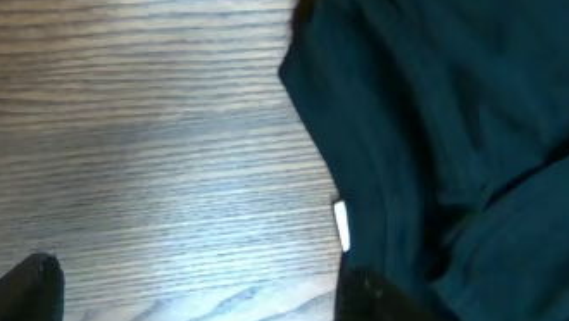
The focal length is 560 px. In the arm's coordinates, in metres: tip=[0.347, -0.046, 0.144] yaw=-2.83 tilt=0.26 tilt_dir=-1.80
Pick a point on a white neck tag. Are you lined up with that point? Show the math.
White neck tag: at (343, 225)
Where the gripper would land: (154, 83)
Error right in the image ≈ 0.092 m
Error up in the image ≈ -0.074 m
Image right, in the arm's axes = (cos(yaw), sin(yaw)) = (cos(-2.83), sin(-2.83)) = (-0.952, -0.307)
Image up, in the arm's axes = (-sin(yaw), cos(yaw)) = (0.307, -0.952)
Move = error right × image right + error up × image up = 0.092 × (-0.952, -0.307) + (-0.074) × (0.307, -0.952) = (-0.110, 0.042) m
Goal = tip + move = (0.347, -0.046) + (-0.110, 0.042) = (0.237, -0.004) m
Distance to move = √((-0.110)² + 0.042²) = 0.118 m
Lined up (within 0.02 m)? 0.118 ≥ 0.02, so no
